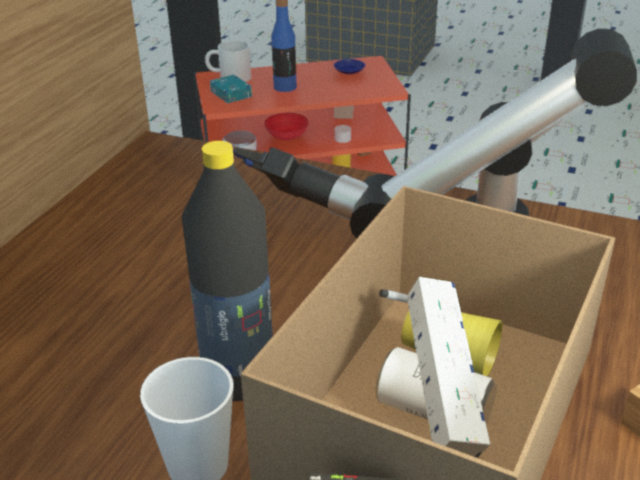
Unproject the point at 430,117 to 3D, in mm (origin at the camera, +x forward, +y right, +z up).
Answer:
(3517, 475, 526)

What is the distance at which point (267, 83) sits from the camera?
6.971 ft

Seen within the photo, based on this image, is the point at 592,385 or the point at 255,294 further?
the point at 592,385

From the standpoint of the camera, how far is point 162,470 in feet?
2.88

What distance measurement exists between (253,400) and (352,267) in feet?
0.74

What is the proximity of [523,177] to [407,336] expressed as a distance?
2230mm

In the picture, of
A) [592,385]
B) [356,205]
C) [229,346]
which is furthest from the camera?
[356,205]

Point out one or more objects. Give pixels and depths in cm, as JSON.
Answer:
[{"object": "cup", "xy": [190, 400], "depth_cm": 87.7}, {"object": "box", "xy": [446, 368], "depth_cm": 86.5}]

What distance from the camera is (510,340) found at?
3.400 feet

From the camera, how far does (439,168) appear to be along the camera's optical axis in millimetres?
1133

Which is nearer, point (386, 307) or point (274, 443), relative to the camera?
point (274, 443)

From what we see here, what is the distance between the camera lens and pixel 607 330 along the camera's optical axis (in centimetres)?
105.4

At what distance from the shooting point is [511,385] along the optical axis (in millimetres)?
971

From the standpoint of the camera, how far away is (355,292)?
96.1cm

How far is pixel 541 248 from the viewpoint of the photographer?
976 millimetres

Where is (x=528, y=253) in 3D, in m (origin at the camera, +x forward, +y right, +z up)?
(0.988, 0.252, -0.016)

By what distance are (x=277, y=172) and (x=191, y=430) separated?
0.50 meters

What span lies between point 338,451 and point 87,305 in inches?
19.91
